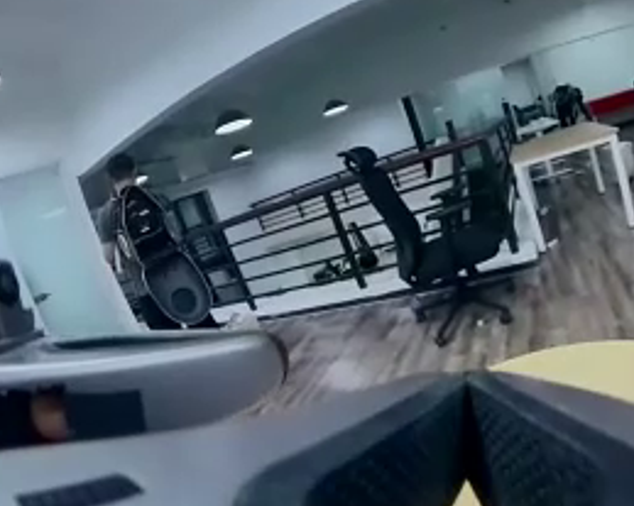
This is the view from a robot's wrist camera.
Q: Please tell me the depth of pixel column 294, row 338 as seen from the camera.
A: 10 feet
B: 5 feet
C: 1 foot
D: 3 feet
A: A
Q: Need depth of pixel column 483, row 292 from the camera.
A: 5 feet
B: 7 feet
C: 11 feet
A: B
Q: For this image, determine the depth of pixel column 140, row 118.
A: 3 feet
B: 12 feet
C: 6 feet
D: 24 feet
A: B
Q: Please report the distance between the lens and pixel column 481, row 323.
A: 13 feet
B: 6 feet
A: B
